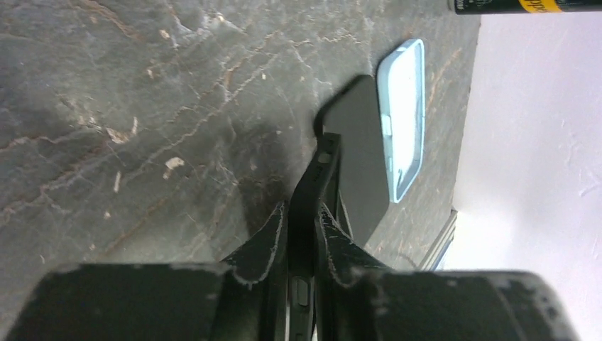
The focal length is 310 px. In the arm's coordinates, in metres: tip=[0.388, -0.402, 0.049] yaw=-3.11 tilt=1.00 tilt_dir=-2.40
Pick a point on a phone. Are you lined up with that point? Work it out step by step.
Phone: at (400, 74)
Spot straight below the gripper: (252, 192)
Offset right in the image ~ 0.171 m
Offset up in the image ~ 0.064 m
Image right, in the arm's axes = (cos(yaw), sin(yaw)) = (cos(-3.11), sin(-3.11)) = (-1.000, -0.032)
Image up, in the arm's axes = (-sin(yaw), cos(yaw)) = (0.032, -1.000)
Move = offset right * image right + offset up * image up = 0.171 * (-1.000, -0.032) + 0.064 * (0.032, -1.000) = (-0.169, -0.069) m
Goal = tip + move = (0.388, -0.402) + (-0.169, -0.069) = (0.219, -0.471) m
Distance to move = sqrt((-0.169)**2 + (-0.069)**2) = 0.183 m
Lined up (within 0.02 m)? 0.183 >= 0.02, so no
